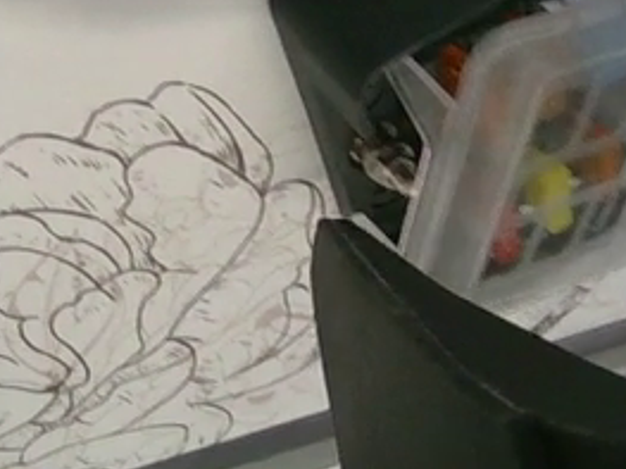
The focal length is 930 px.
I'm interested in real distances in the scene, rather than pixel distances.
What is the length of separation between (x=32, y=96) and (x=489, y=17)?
7.8 centimetres

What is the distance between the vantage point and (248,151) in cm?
19.6

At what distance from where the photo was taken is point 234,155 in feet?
0.638

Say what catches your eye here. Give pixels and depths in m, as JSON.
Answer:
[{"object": "fuse box", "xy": [515, 3], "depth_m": 0.156}]

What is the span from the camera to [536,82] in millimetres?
153

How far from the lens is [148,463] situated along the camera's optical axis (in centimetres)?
26.1

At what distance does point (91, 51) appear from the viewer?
0.158 metres

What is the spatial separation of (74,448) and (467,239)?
12.0cm

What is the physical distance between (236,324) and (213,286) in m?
0.019

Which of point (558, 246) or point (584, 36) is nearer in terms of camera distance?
point (584, 36)

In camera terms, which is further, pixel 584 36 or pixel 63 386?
pixel 63 386

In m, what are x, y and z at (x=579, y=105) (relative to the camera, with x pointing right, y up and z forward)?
(0.045, 0.022, 0.167)

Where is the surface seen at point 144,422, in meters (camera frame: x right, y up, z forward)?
(-0.045, -0.049, 0.247)

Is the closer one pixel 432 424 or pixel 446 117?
pixel 432 424

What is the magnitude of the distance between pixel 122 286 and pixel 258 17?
2.74 inches

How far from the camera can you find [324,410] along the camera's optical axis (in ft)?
0.949

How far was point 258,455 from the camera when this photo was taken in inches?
11.70

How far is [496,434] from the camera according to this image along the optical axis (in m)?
0.072
